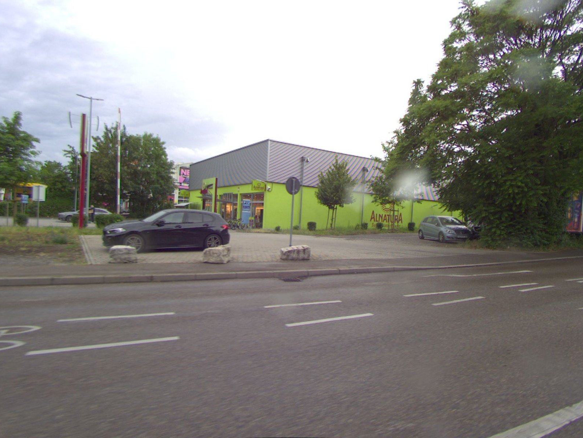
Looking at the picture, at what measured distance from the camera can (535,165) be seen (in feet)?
54.9

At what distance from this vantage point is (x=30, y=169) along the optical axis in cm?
2007

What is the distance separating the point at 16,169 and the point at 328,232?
18.4 metres

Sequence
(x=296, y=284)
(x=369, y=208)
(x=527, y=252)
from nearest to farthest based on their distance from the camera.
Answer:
(x=296, y=284), (x=527, y=252), (x=369, y=208)

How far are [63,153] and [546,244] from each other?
52774 millimetres

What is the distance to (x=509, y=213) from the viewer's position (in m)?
18.3

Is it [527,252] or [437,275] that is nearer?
[437,275]

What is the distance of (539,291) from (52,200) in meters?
53.0

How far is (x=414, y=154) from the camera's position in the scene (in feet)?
66.8

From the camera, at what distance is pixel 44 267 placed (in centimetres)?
836

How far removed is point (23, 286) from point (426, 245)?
1575cm

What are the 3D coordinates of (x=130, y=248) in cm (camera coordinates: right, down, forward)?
(-450, 80, 1002)

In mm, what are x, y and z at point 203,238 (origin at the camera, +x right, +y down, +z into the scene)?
(-3155, 686, 12759)

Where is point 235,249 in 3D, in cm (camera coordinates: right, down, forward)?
(-202, 106, 1301)

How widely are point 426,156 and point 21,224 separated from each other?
18.8 meters

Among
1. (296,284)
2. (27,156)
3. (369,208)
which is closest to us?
(296,284)

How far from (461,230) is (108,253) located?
736 inches

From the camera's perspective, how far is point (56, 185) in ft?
151

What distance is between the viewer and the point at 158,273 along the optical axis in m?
8.45

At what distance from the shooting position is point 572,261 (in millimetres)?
14001

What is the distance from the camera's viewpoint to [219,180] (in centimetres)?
3983

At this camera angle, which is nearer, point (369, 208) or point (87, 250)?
point (87, 250)

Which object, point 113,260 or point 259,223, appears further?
point 259,223
